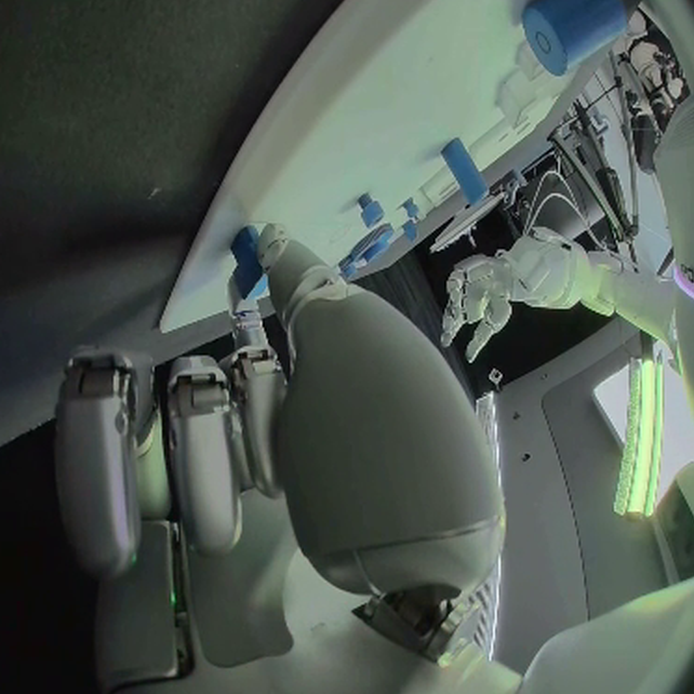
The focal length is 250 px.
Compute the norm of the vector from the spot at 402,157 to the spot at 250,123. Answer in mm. 97
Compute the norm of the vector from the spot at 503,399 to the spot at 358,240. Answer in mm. 3088
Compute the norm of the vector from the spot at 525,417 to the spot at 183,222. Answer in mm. 2883
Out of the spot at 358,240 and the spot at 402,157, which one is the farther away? spot at 358,240
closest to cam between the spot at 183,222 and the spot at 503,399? spot at 183,222
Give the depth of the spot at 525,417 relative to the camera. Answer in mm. 2184
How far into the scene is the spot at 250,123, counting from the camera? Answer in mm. 74
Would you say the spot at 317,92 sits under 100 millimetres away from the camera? Yes.
